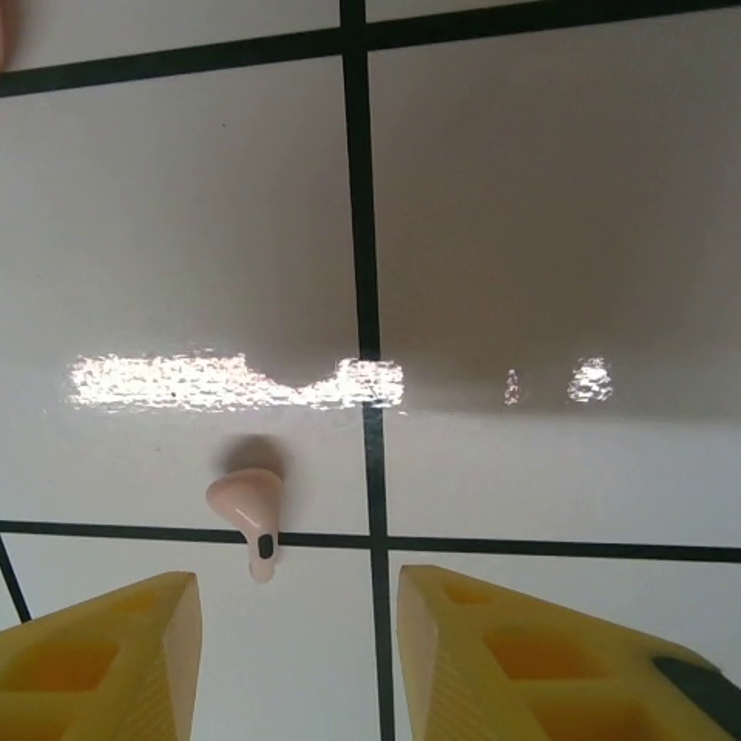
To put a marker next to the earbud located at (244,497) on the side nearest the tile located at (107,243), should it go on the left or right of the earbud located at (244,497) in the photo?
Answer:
left
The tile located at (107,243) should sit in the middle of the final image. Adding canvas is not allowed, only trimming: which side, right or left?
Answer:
right
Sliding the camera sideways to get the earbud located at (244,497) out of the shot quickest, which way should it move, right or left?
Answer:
right
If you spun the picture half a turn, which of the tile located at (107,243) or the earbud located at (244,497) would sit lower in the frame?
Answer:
the tile
